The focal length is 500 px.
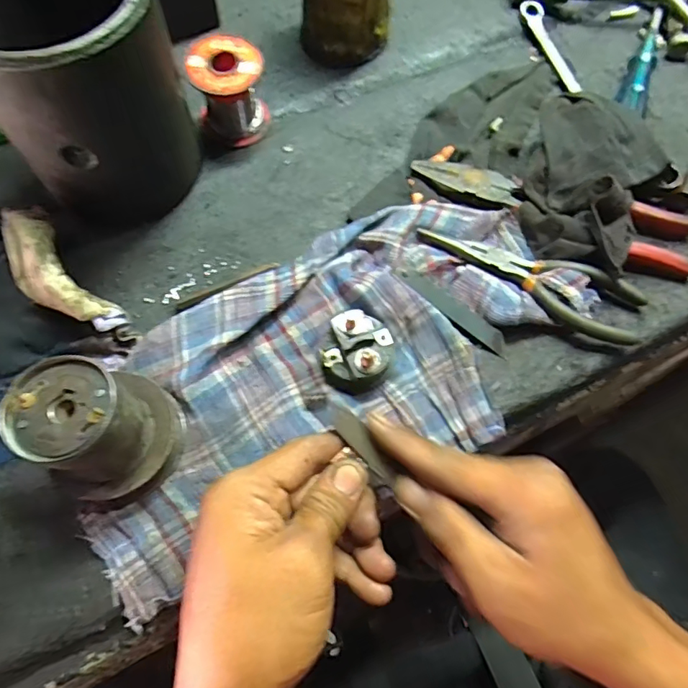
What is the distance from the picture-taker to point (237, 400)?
30.2cm

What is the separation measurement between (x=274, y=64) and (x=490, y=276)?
0.26 meters

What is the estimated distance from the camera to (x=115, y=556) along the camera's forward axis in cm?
27.0

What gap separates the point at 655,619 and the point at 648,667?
24mm

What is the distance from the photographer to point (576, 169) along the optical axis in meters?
0.35

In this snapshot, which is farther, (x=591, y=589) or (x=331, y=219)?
(x=331, y=219)

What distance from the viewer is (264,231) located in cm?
36.1

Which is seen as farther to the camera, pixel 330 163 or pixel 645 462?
pixel 645 462

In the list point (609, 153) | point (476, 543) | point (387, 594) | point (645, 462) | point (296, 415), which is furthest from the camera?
point (645, 462)

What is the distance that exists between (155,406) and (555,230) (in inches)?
11.16

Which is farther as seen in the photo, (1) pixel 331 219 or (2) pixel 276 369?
(1) pixel 331 219

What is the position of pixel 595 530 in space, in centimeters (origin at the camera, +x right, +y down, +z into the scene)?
(12.1, 8.9, 23.9)

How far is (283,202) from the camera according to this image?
368 millimetres

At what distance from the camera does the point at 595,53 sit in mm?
442

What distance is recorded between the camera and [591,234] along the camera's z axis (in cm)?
33.5

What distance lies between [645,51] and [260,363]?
1.343 feet

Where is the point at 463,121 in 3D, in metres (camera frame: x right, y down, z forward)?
(0.094, -0.174, 0.390)

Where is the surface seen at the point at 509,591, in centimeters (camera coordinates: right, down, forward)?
(7.2, 10.8, 21.8)

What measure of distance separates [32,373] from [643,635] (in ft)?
1.00

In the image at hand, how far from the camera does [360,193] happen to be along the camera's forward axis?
37.3 centimetres

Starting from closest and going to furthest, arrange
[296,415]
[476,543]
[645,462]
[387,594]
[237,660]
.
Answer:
[237,660], [476,543], [387,594], [296,415], [645,462]

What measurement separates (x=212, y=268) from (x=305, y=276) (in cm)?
7.1

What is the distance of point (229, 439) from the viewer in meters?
0.30
